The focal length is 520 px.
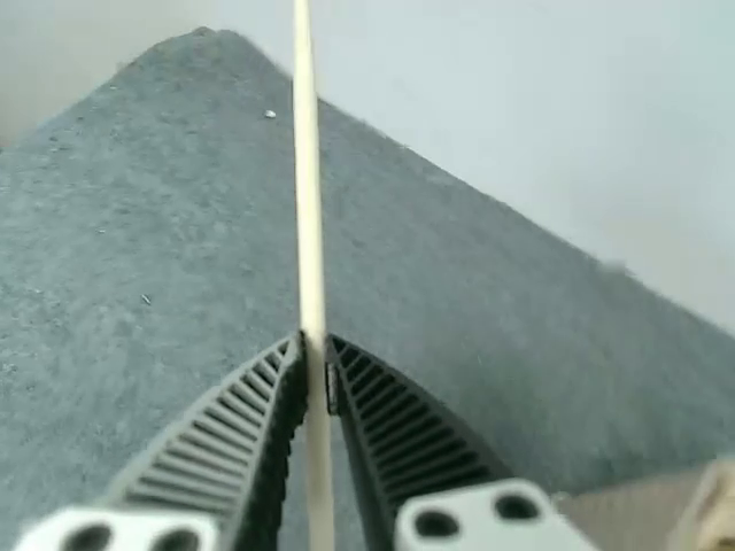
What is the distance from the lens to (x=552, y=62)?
14.77 inches

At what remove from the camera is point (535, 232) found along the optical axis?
486 millimetres

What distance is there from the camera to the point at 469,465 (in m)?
0.088

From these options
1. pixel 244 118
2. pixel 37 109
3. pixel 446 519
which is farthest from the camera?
pixel 37 109

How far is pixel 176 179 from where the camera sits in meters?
0.451

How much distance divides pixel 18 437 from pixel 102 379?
60 millimetres

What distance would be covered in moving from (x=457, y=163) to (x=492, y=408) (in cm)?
22.7

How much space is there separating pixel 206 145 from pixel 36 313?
0.651ft

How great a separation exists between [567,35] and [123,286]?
1.209 ft

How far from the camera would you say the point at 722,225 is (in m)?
0.402

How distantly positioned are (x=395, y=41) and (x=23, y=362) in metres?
0.370

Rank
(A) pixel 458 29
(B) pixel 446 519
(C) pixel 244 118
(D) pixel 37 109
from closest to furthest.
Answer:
(B) pixel 446 519, (A) pixel 458 29, (C) pixel 244 118, (D) pixel 37 109

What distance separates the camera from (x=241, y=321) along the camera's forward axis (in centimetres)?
39.9

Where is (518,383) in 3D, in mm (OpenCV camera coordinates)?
(121, 86, 414)

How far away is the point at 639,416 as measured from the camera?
1.378 feet

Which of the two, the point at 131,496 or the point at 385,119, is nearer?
the point at 131,496

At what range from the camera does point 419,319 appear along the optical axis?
1.396ft

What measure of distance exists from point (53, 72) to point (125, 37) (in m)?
0.199

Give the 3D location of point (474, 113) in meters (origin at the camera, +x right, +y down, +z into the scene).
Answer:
(0.091, -0.138, 0.441)

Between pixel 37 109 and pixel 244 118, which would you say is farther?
pixel 37 109

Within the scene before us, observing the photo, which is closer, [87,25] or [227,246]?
[227,246]

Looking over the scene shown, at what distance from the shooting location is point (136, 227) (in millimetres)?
423

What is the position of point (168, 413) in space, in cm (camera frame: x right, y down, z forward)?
(-13.7, 9.5, 36.0)
